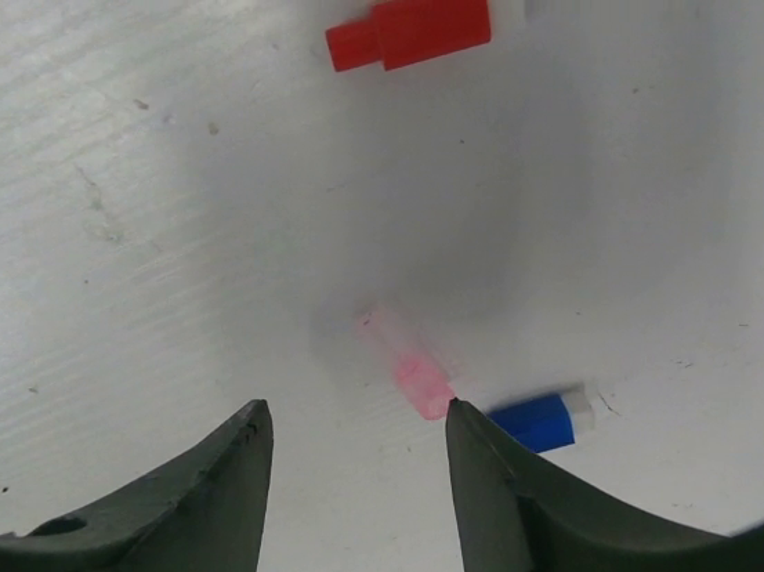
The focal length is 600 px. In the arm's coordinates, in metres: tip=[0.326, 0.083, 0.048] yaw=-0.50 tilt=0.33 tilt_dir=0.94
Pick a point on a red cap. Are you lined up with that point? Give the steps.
Red cap: at (411, 31)
Spot straight below the gripper: (357, 338)
Gap right in the image ≈ 0.012 m
Gap up in the image ≈ 0.083 m
Image right, in the arm's axes = (cos(yaw), sin(yaw)) = (cos(-0.50), sin(-0.50)) = (0.878, -0.479)
Image up, in the arm's axes = (-sin(yaw), cos(yaw)) = (0.479, 0.878)
Move = gap right · image right + gap up · image up = 0.012 · (0.878, -0.479) + 0.083 · (0.479, 0.878) = (0.050, 0.067) m
New position = tip + move = (0.326, 0.083) + (0.050, 0.067) = (0.376, 0.150) m
Length of the move = √(0.050² + 0.067²) = 0.084 m
Lined up (within 0.02 m)? 0.084 ≥ 0.02, so no
